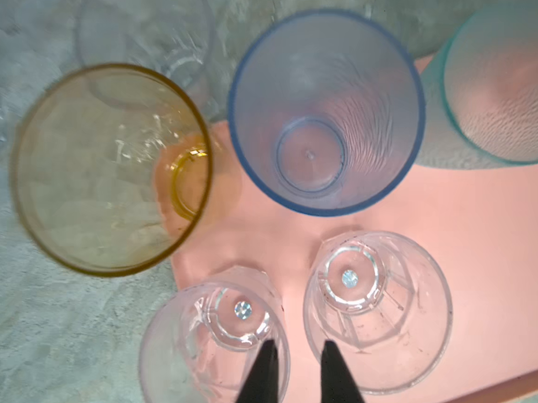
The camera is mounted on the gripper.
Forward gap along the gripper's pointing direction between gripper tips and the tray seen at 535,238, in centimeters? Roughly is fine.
15 cm forward.
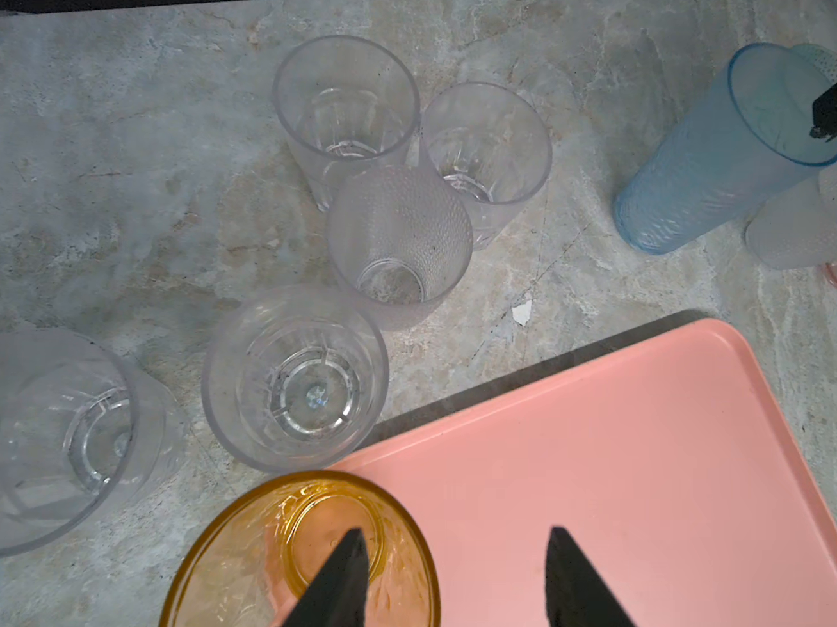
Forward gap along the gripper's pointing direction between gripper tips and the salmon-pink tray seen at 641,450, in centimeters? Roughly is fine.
17 cm forward.
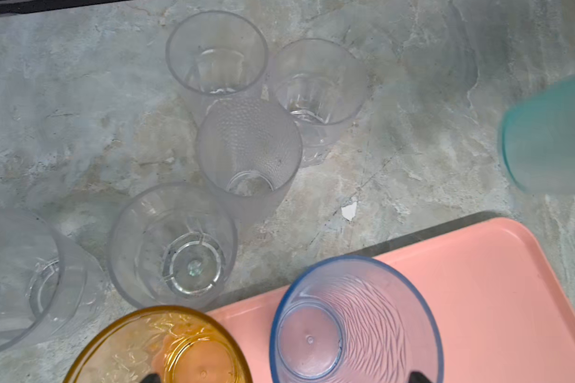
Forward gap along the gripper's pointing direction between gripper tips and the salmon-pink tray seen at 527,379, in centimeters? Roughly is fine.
12 cm forward.
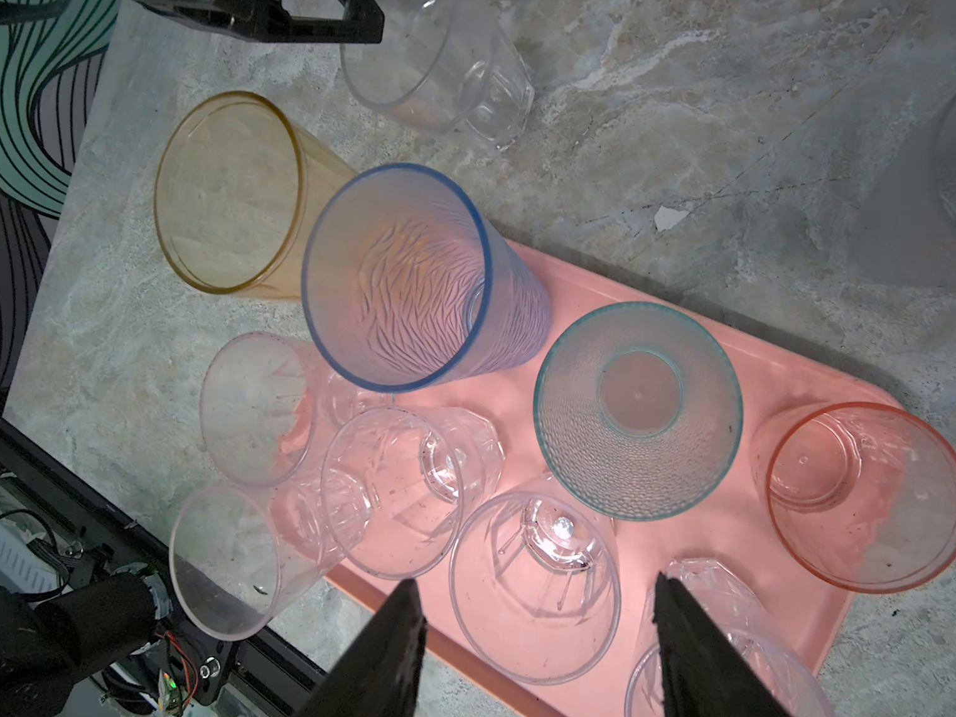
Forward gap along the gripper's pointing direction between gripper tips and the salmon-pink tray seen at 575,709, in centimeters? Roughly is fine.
9 cm forward.
